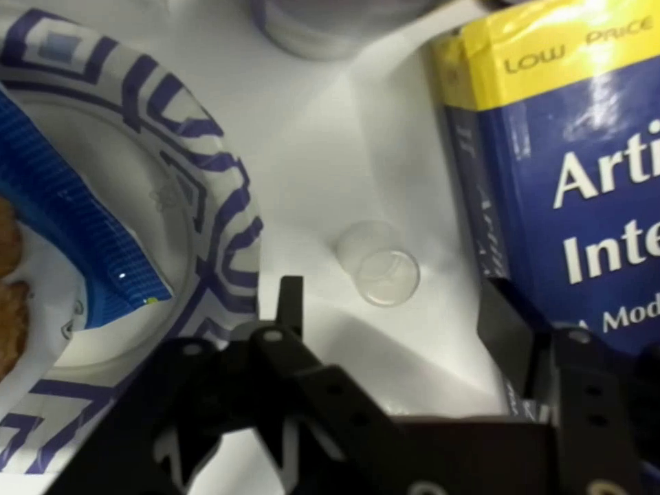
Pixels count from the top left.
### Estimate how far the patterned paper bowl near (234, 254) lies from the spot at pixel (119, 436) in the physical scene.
2.9in

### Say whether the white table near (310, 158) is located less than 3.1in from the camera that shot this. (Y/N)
N

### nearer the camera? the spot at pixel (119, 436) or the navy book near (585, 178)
the spot at pixel (119, 436)

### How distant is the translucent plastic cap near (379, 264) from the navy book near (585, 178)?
3.0in

